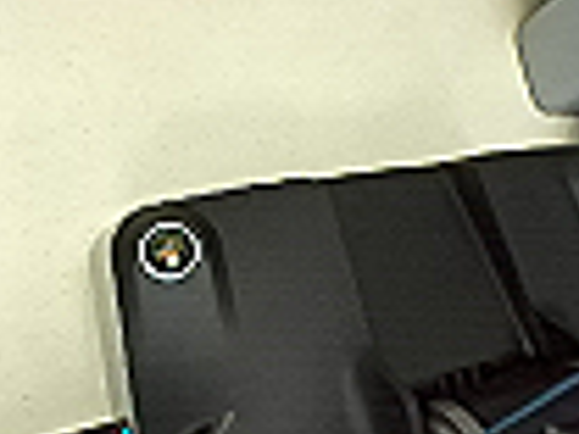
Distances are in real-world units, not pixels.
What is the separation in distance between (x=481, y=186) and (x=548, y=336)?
0.586ft

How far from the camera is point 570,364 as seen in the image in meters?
0.488

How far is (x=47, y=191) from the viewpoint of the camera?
0.731 m

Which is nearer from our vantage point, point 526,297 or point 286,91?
point 526,297

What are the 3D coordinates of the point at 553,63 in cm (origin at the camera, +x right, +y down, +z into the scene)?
(49.8, -28.9, 94.4)

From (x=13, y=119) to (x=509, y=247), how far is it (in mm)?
695

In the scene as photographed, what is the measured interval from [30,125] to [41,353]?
12.92 inches

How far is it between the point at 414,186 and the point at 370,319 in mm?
178

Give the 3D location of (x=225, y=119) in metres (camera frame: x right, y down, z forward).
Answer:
(-0.104, -0.159, 0.830)

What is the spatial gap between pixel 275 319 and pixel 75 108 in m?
0.502

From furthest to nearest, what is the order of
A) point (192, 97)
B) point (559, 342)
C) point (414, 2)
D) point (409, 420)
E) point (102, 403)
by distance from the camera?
point (414, 2) → point (192, 97) → point (102, 403) → point (559, 342) → point (409, 420)

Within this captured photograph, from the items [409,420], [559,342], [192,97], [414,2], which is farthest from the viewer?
[414,2]

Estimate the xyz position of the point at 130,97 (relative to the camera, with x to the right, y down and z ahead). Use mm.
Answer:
(-247, -187, 797)

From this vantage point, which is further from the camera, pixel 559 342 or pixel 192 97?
pixel 192 97

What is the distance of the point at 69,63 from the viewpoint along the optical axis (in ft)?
2.574

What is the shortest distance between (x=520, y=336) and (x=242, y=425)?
0.318 m

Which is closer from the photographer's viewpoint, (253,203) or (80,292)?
(253,203)

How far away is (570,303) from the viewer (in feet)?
1.822

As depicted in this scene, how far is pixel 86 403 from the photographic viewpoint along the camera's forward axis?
67.5cm

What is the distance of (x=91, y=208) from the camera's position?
0.744 m

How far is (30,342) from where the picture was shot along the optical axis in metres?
0.681

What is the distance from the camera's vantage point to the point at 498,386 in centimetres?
46.2

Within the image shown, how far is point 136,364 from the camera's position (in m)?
0.435
